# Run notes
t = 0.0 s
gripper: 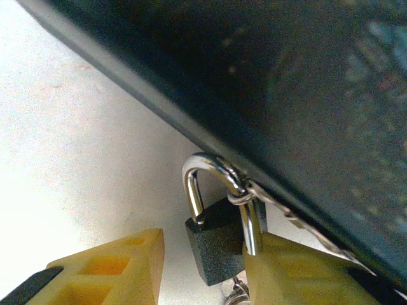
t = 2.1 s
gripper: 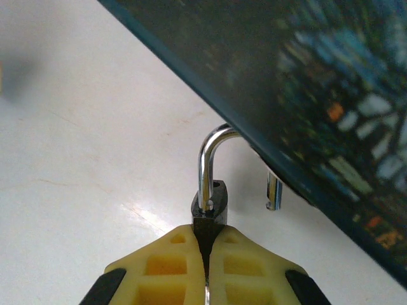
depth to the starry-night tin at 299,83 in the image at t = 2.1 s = 0.044 m
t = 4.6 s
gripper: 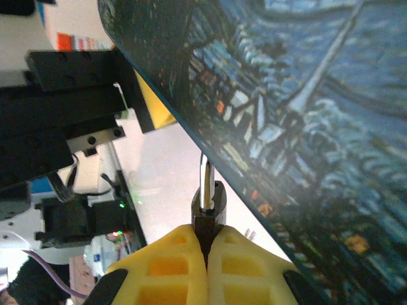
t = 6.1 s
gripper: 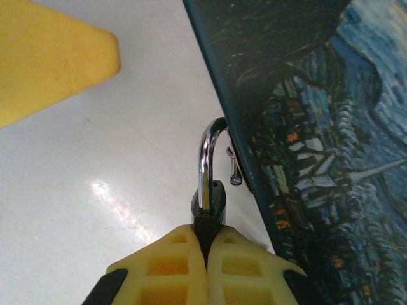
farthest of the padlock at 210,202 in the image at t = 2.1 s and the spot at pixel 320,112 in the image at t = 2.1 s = The padlock at 210,202 in the image at t = 2.1 s
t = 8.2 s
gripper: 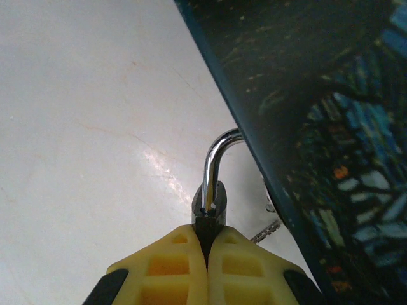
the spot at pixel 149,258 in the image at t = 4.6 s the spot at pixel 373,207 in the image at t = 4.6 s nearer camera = The spot at pixel 373,207 in the image at t = 4.6 s
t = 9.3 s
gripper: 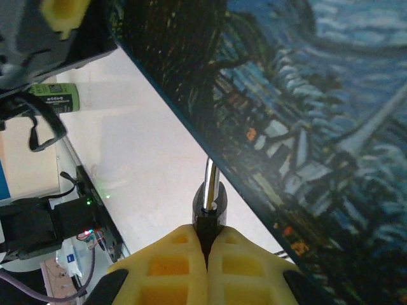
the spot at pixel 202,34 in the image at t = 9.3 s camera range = 0.055 m
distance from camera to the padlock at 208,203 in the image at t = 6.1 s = 0.084 m
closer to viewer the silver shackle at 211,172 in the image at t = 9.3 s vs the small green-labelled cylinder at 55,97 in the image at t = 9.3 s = The silver shackle
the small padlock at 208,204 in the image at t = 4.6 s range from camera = 0.085 m
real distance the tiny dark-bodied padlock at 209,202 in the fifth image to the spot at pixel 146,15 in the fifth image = 0.123 m
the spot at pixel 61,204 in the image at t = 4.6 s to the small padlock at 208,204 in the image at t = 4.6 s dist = 0.400 m
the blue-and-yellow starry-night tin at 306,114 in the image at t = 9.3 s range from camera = 0.041 m
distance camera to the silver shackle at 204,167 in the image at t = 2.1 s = 0.080 m
